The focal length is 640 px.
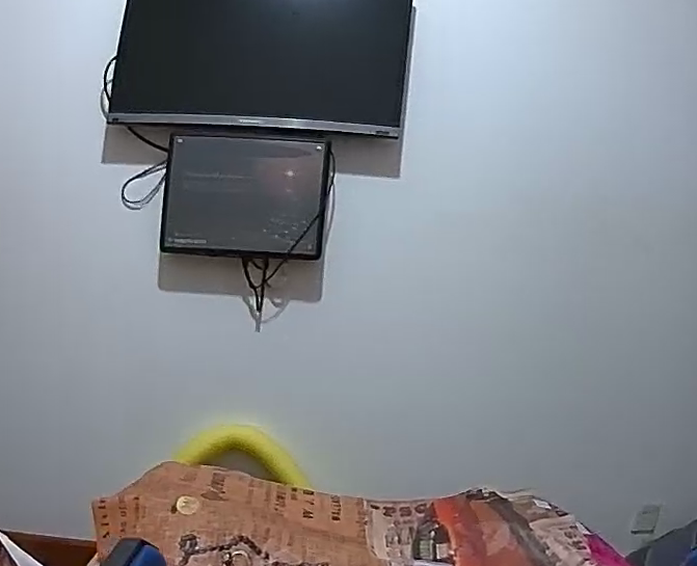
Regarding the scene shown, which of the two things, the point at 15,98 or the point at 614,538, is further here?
the point at 614,538

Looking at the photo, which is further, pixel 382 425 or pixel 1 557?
pixel 382 425

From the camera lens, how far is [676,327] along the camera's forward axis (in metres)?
1.671

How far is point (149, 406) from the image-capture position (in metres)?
1.561

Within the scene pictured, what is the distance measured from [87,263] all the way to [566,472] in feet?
4.630

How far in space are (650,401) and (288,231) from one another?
1.123m

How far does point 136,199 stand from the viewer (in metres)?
1.539

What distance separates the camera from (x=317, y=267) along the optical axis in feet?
5.197

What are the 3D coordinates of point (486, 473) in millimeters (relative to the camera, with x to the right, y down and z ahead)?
(371, 512, 1647)

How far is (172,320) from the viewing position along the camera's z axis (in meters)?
1.558

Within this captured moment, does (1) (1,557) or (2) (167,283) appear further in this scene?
(2) (167,283)

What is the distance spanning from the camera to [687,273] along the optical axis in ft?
5.468

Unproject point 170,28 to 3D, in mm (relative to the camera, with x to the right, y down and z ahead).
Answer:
(-448, -634, 1456)

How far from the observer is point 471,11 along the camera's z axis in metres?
1.586

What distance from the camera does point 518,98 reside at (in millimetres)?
1606

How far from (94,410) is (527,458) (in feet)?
3.842

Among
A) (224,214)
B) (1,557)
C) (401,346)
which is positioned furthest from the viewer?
(401,346)

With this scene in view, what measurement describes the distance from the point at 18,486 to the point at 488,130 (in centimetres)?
158.3

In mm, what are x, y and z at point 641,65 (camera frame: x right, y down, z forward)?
(815, -650, 1629)

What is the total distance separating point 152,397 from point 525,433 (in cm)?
99.3

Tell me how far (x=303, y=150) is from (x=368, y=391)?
62.0 centimetres

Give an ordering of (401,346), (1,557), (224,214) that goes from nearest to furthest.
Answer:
(1,557) → (224,214) → (401,346)

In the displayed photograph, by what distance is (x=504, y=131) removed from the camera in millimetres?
1607
